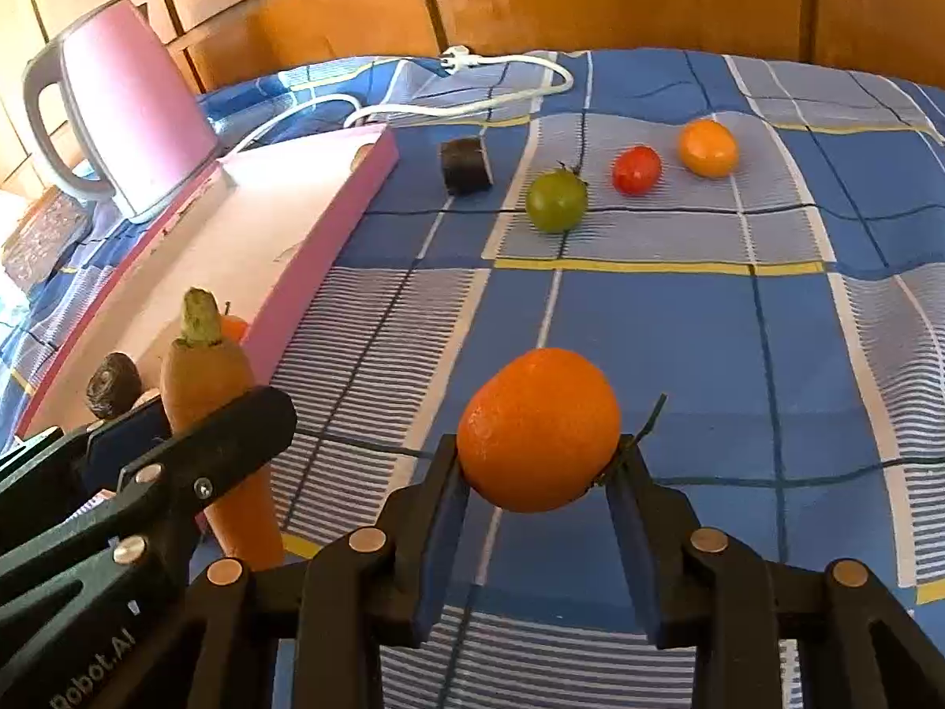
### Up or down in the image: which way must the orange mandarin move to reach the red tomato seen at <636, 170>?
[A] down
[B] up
B

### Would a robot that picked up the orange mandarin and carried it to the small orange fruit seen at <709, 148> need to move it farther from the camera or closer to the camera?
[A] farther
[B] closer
A

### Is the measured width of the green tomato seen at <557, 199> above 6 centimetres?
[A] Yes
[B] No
B

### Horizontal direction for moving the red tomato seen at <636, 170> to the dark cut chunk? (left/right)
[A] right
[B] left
B

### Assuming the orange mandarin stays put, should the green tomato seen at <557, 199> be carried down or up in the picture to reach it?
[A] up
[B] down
B

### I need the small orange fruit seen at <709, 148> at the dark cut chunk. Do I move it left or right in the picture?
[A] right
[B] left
B

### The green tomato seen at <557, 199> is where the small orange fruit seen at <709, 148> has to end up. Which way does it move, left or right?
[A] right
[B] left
B

